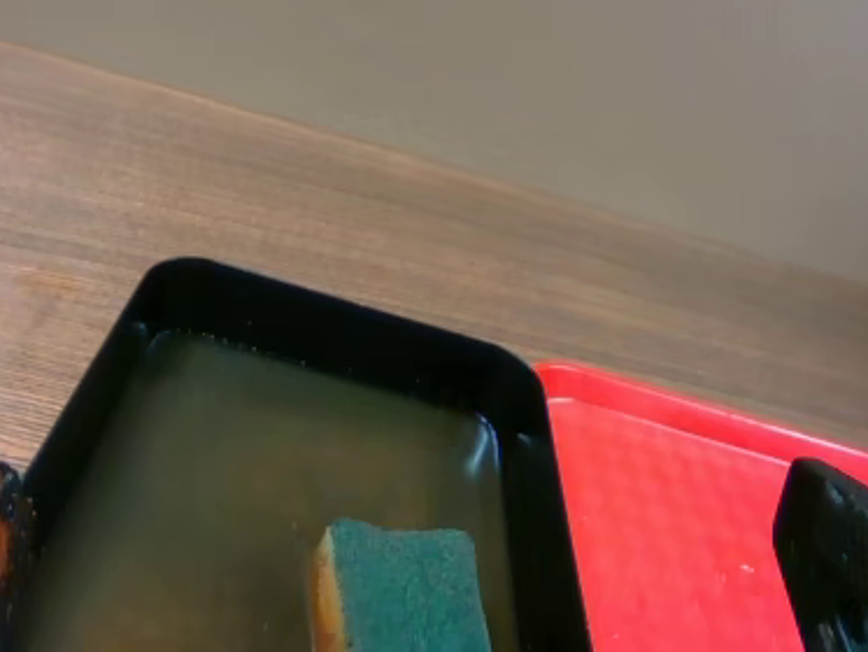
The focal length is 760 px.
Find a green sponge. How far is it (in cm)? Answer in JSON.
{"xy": [396, 604], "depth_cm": 24.3}
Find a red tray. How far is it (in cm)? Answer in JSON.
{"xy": [671, 462], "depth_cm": 39.5}
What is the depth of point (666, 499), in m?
0.37
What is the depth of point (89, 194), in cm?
42.9
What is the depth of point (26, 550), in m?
0.10
